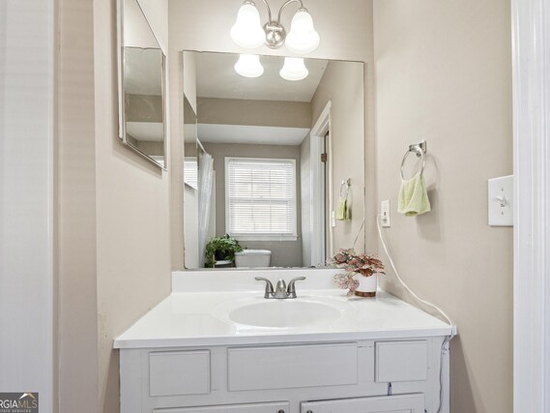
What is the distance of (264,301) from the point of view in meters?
1.36

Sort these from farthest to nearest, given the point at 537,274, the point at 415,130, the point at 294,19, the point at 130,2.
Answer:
the point at 294,19 > the point at 415,130 > the point at 130,2 > the point at 537,274

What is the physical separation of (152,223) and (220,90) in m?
0.72

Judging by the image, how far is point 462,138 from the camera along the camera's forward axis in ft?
3.07

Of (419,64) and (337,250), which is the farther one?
(337,250)

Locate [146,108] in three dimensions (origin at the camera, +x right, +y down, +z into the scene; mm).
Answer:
(-442, -337, 1133)

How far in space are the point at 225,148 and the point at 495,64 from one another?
42.5 inches

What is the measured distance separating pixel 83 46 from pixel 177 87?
722 millimetres

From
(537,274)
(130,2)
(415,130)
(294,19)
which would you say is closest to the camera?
(537,274)

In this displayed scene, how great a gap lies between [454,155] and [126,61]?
1031 mm

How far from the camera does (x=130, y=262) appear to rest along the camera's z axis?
1020mm

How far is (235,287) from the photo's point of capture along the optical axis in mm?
1503

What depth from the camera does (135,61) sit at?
1.06 metres

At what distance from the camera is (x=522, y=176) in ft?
2.34

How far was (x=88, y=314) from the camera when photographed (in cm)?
81

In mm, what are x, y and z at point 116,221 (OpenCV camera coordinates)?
(-443, 41, 924)

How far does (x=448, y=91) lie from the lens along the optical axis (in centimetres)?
100

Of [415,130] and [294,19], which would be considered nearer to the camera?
[415,130]

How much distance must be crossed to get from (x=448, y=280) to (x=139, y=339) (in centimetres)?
93

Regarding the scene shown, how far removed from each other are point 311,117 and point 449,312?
104 cm

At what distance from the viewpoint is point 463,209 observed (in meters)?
0.94

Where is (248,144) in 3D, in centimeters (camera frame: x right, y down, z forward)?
(-12, -29, 154)
